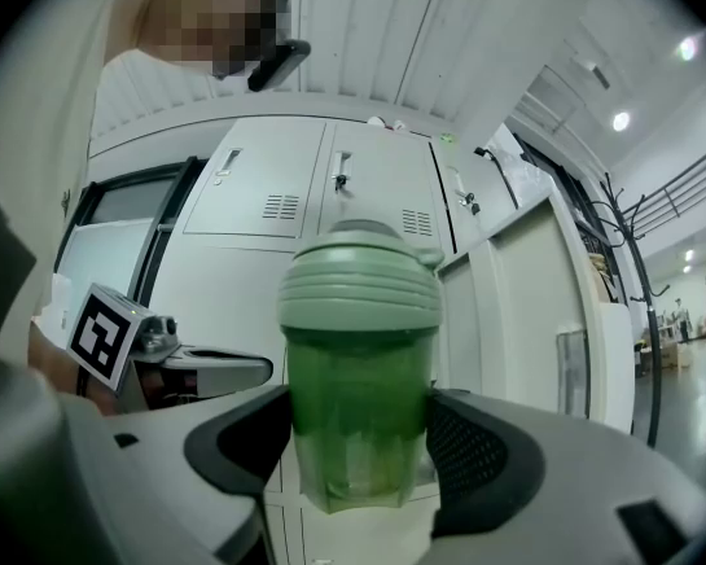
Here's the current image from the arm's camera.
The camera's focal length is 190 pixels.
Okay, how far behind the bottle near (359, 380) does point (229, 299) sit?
9.4 inches
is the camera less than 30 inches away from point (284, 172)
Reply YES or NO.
YES
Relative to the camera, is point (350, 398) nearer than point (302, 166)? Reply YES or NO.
YES
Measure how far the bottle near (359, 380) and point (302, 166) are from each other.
19.2 inches
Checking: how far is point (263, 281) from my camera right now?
12.7 inches
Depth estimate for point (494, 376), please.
8.1 inches
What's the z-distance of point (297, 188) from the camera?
15.6 inches
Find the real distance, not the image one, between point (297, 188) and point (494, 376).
19.1 inches
